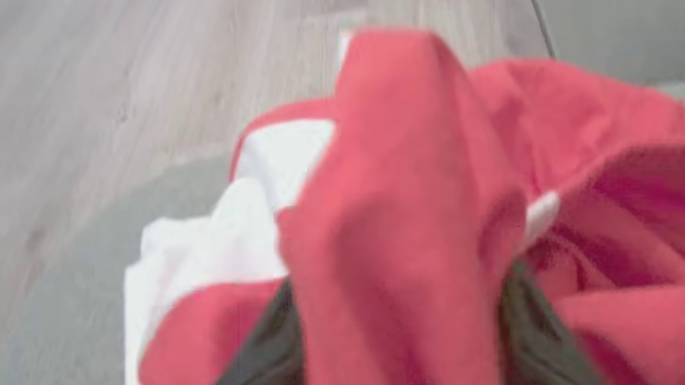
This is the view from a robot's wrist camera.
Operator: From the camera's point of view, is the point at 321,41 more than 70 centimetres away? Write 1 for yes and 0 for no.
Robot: 1
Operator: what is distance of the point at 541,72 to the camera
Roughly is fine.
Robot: Around 15 centimetres
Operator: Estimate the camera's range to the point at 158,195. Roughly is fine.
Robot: Around 26 centimetres
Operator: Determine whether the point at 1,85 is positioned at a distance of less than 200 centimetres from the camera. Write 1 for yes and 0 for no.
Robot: 1
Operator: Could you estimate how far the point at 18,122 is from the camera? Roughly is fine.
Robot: Around 107 centimetres
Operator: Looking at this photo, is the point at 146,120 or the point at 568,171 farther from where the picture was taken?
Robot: The point at 146,120
